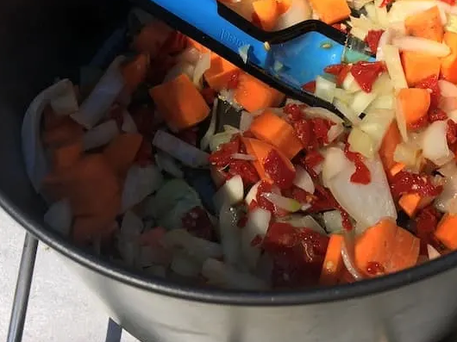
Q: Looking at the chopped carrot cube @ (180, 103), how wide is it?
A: About 0.017 metres.
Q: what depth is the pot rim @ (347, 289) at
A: It's 0.251 metres away.
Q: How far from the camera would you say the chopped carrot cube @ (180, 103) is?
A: About 0.368 metres.
